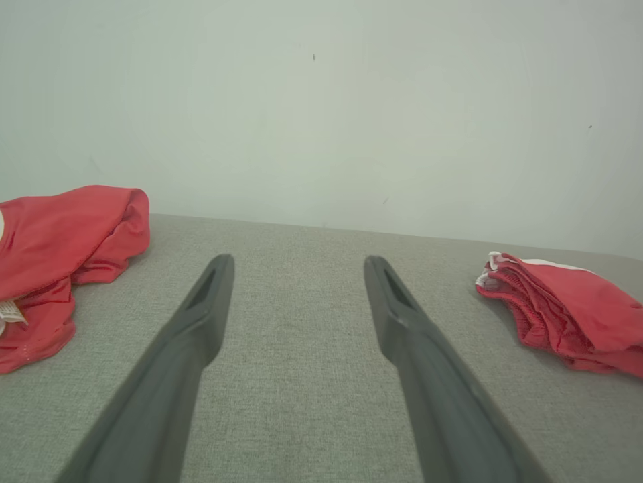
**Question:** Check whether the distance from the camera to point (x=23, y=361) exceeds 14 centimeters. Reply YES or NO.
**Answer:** YES

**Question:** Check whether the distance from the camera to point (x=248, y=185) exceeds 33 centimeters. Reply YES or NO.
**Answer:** YES

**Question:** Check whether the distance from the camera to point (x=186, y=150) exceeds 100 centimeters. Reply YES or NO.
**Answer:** NO

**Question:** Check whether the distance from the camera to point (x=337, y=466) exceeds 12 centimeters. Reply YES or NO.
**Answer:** YES

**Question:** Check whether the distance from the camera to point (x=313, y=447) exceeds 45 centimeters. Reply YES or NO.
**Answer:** NO

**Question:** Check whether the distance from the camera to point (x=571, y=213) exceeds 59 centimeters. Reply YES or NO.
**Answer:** YES

